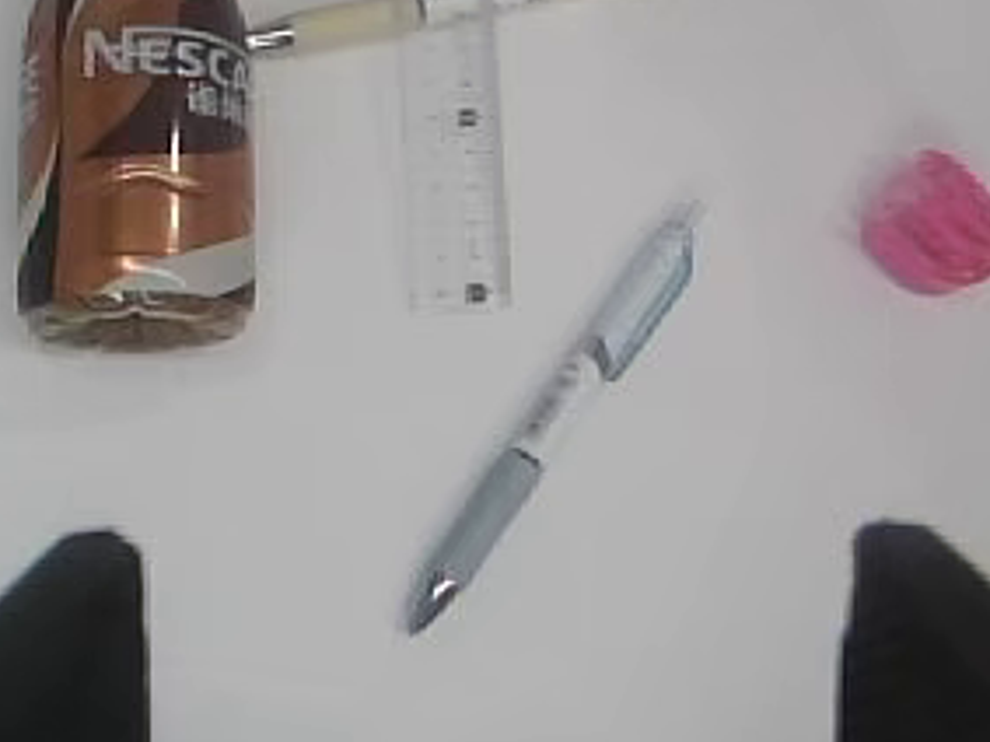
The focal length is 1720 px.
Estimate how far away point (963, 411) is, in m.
0.511
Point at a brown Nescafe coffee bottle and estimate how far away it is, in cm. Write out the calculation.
Pixel: (134, 54)
Endpoints: (29, 31), (243, 31)
Apparent size = 243 - 29 = 214 px
Actual size ≈ 5.2 cm
Distance from the camera = focal length × actual size / apparent size = 1720 × 5.2 / 214 = 41.8 cm
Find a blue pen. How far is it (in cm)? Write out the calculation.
Pixel: (641, 299)
Endpoints: (411, 628), (702, 212)
Apparent size = √((702 - 411)² + (628 - 212)²) = 508 px
Actual size ≈ 14.7 cm
Distance from the camera = focal length × actual size / apparent size = 1720 × 14.7 / 508 = 49.8 cm
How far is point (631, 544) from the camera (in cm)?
47.1
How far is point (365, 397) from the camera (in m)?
0.460
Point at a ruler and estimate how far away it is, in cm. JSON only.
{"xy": [453, 131], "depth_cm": 48.5}
